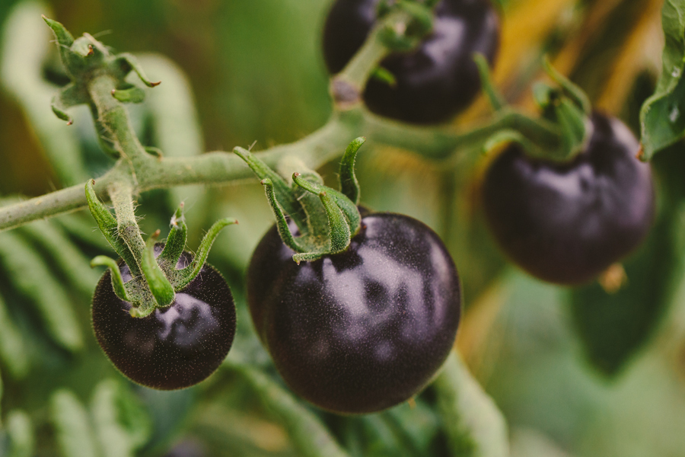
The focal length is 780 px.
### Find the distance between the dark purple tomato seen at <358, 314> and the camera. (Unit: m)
0.16 m

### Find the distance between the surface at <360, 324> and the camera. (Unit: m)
0.16 m

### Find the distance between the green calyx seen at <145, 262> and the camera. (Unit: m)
0.14 m

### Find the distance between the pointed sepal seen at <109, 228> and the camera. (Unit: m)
0.15 m

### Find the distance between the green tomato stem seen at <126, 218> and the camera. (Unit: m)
0.15 m

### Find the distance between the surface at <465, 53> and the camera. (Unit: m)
0.22 m

